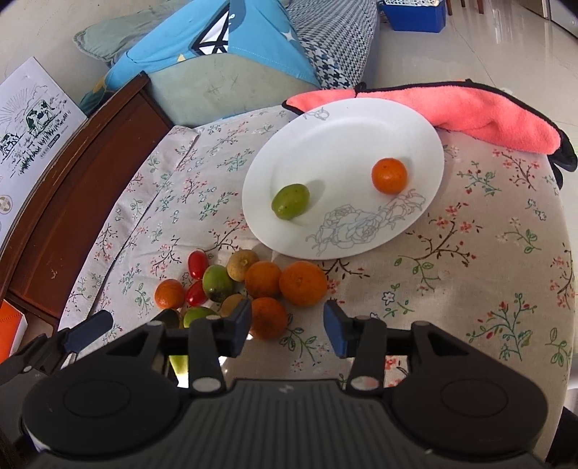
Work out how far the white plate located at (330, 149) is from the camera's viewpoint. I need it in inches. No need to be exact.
That's 11 in.

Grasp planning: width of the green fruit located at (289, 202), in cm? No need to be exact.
Just about 4 cm.

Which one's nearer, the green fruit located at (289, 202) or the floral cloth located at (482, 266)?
The floral cloth is nearer the lens.

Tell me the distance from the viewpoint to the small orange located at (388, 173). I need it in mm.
The camera is 192 mm from the small orange located at (388, 173).

